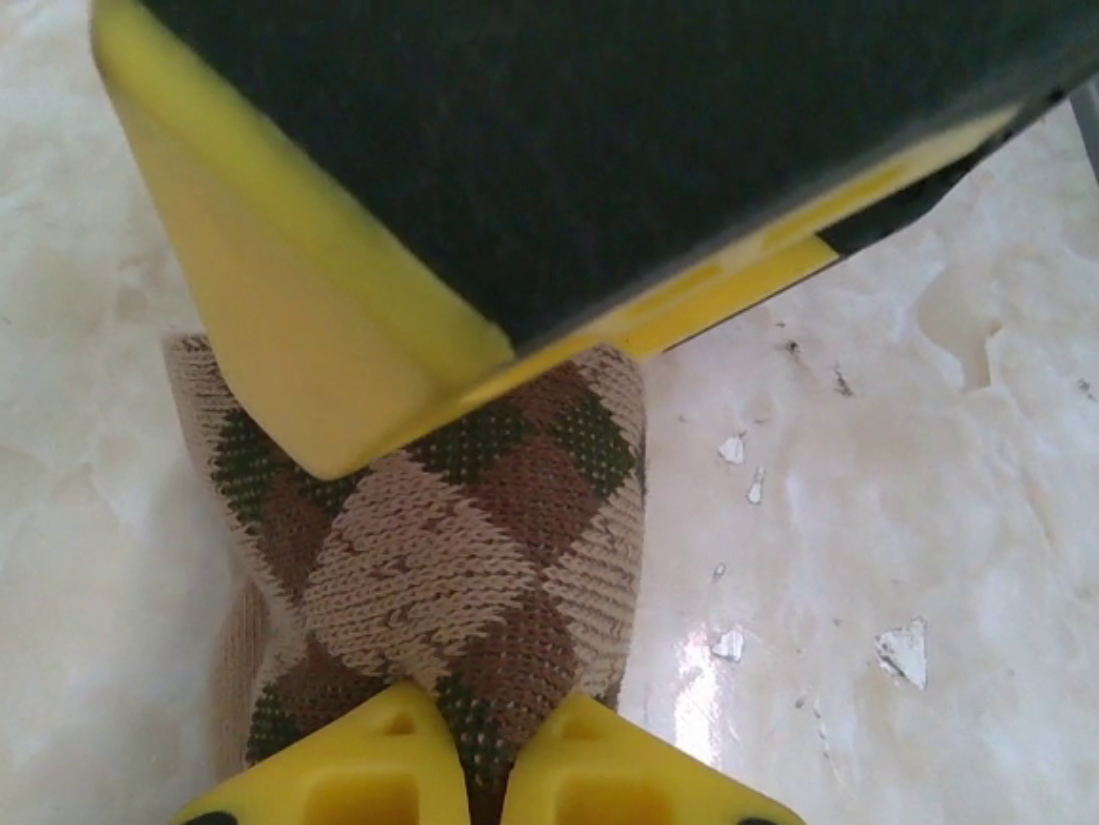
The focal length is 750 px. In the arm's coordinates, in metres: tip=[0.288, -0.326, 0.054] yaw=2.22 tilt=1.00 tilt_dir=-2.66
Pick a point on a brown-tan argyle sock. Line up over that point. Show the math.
Brown-tan argyle sock: at (467, 566)
Where the gripper would land: (485, 737)
Offset right in the picture ≈ -0.006 m
Offset up in the picture ≈ 0.016 m
Picture right, in the arm's axes = (cos(yaw), sin(yaw)) = (cos(2.22), sin(2.22)) = (-0.605, 0.797)
Picture up, in the arm's axes = (-sin(yaw), cos(yaw)) = (-0.797, -0.605)
Move = offset right × picture right + offset up × picture up = -0.006 × (-0.605, 0.797) + 0.016 × (-0.797, -0.605) = (-0.009, -0.014) m
Goal = tip + move = (0.288, -0.326) + (-0.009, -0.014) = (0.279, -0.340) m
Length of the move = √((-0.009)² + (-0.014)²) = 0.017 m
Lined up before moving (within 0.02 m)? 0.017 < 0.02, so yes
